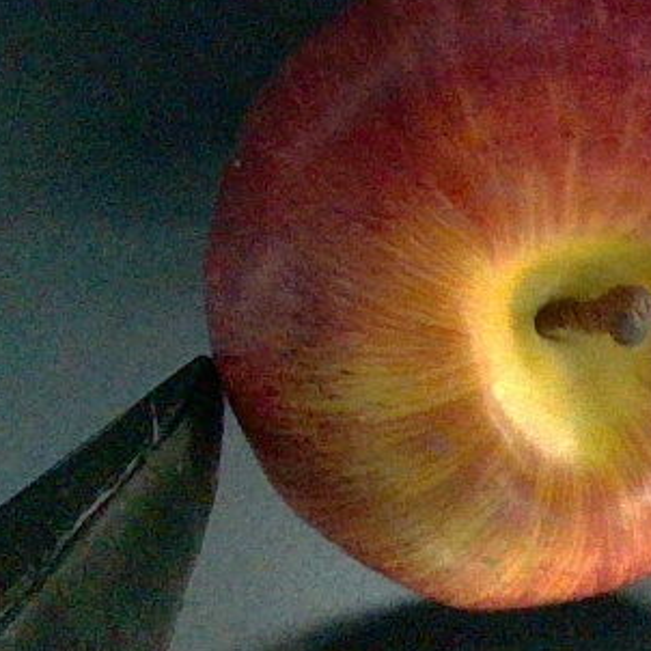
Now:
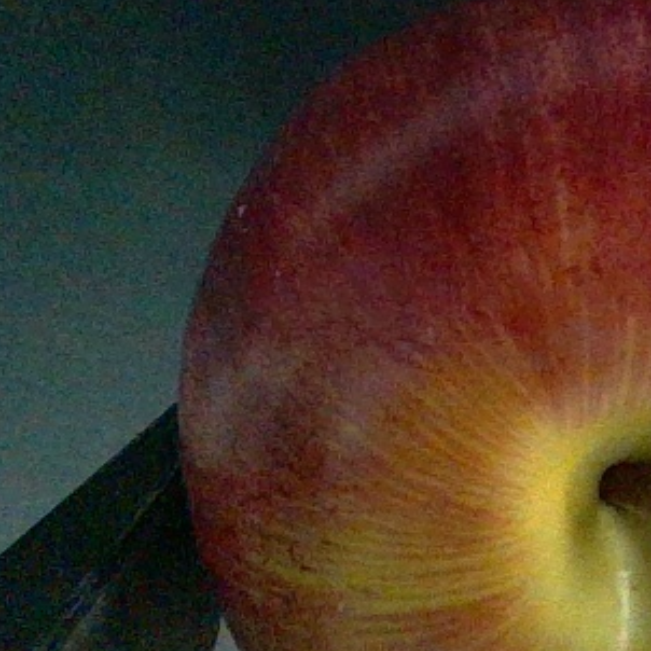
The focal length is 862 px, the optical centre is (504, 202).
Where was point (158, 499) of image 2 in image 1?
on the gripper
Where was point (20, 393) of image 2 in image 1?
out of view
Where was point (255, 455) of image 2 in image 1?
on the gripper
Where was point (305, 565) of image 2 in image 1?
moved
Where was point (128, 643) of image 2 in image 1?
on the gripper
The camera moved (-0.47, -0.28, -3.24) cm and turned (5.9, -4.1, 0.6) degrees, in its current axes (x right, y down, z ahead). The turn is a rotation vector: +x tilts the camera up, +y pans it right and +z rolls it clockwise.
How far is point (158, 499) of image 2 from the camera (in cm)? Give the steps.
In image 1: it moves with the camera, so can't triangulate
Depth ≈ 7.1 cm
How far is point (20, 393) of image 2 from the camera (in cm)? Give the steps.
In image 1: out of view, so can't triangulate
Depth ≈ 16.7 cm
